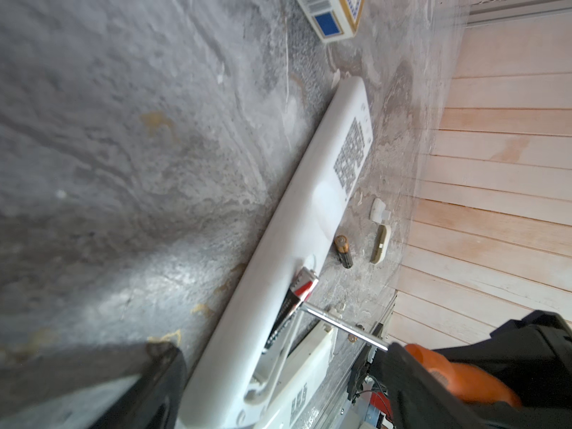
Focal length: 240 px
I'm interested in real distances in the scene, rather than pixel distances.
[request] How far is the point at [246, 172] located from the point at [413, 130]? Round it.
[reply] 35cm
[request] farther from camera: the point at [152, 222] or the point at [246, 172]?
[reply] The point at [246, 172] is further.
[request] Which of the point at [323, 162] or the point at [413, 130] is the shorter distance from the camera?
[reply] It looks like the point at [323, 162] is nearer.
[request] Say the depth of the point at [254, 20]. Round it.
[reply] 9cm.
